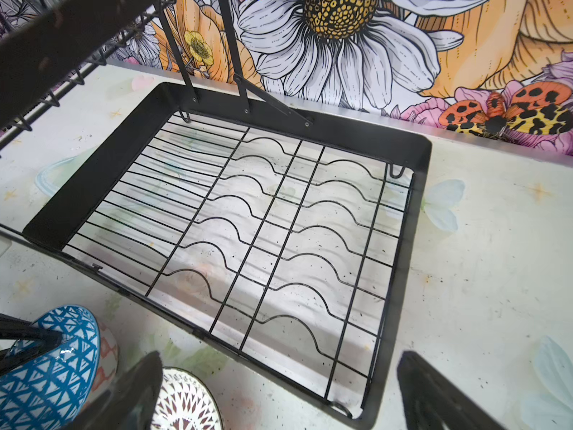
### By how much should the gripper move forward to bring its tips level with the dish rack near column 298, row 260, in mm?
Looks like 178 millimeters.

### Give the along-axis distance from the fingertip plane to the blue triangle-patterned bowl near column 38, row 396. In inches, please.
Something like 3.1 inches.

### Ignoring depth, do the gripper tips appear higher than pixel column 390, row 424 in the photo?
Yes.

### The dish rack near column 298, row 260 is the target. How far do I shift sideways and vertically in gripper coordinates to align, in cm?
Aligning the claw with the dish rack near column 298, row 260 in the gripper frame takes 2.4 centimeters to the right and 7.4 centimeters down.

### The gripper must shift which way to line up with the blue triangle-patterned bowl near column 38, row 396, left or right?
Left, I think.

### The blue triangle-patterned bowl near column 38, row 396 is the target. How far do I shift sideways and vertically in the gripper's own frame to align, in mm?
Shift 230 millimeters to the left and 149 millimeters down.

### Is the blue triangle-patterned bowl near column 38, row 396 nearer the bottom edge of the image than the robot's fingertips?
Yes.

